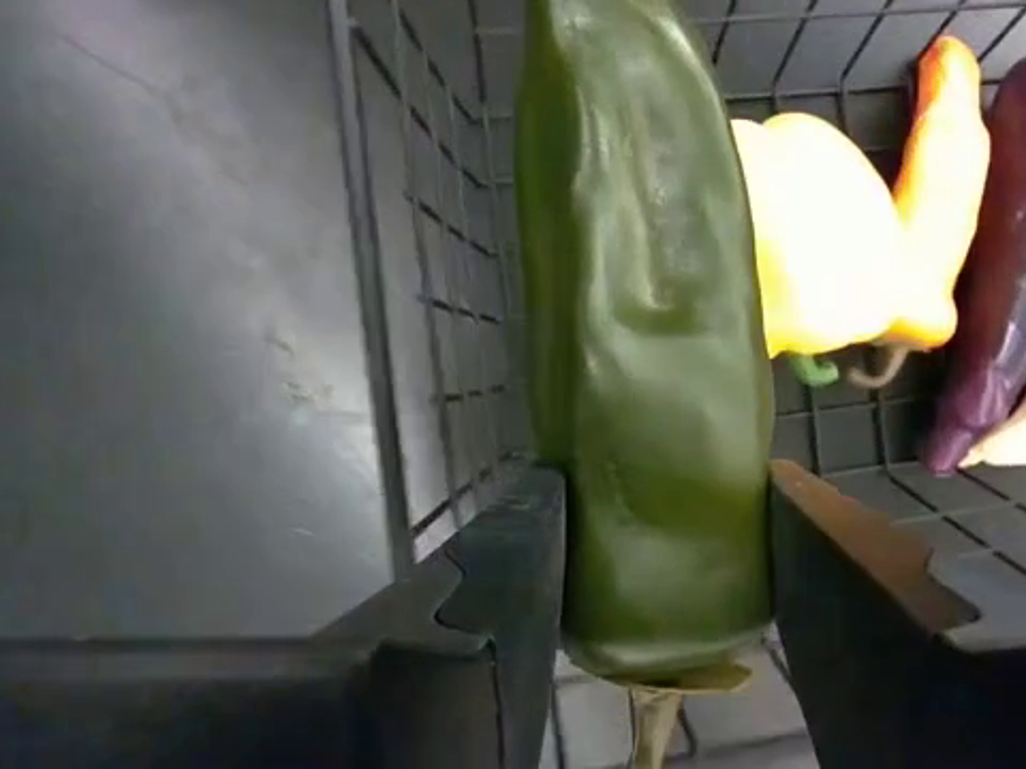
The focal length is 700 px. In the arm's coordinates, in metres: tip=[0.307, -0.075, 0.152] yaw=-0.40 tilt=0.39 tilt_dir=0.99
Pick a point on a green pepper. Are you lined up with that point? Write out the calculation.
Green pepper: pixel (644, 342)
Going straight down, the gripper lands at: (678, 501)
Gap right in the picture ≈ -0.007 m
Gap up in the picture ≈ 0.023 m
Picture right, in the arm's axes = (cos(yaw), sin(yaw)) = (cos(-0.40), sin(-0.40)) = (0.921, -0.389)
Picture up, in the arm's axes = (-sin(yaw), cos(yaw)) = (0.389, 0.921)
Move = gap right × picture right + gap up × picture up = -0.007 × (0.921, -0.389) + 0.023 × (0.389, 0.921) = (0.002, 0.024) m
New position = tip + move = (0.307, -0.075) + (0.002, 0.024) = (0.309, -0.051) m
Length of the move = √(0.002² + 0.024²) = 0.024 m
Lined up (within 0.02 m)? 0.024 ≥ 0.02, so no
